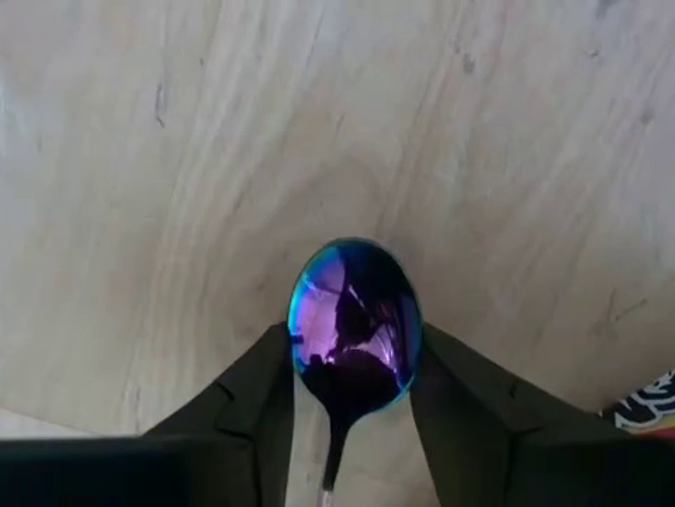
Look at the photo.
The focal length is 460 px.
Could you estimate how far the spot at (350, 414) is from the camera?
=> About 8.7 centimetres.
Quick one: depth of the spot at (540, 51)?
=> About 9.6 centimetres.
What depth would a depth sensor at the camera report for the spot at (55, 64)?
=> About 9.0 centimetres.
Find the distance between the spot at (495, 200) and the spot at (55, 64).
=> About 9.7 centimetres.
